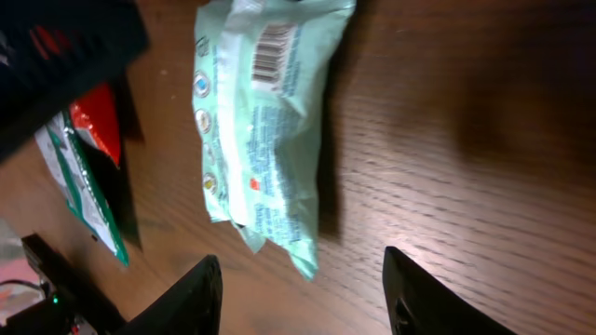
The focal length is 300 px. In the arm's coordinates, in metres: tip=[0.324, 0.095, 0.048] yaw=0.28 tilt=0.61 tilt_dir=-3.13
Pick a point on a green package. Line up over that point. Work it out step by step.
Green package: at (265, 41)
Where the gripper would land: (367, 210)
Offset right in the picture ≈ -0.035 m
Offset up in the picture ≈ 0.075 m
Picture right, in the arm's axes = (cos(yaw), sin(yaw)) = (cos(0.28), sin(0.28)) = (0.961, 0.276)
Picture up, in the arm's axes = (-sin(yaw), cos(yaw)) = (-0.276, 0.961)
Move = offset right × picture right + offset up × picture up = -0.035 × (0.961, 0.276) + 0.075 × (-0.276, 0.961) = (-0.054, 0.062) m
New position = tip + move = (0.324, 0.095) + (-0.054, 0.062) = (0.270, 0.157) m
Length of the move = √((-0.054)² + 0.062²) = 0.082 m
Lined up already (within 0.02 m)? 0.082 ≥ 0.02, so no
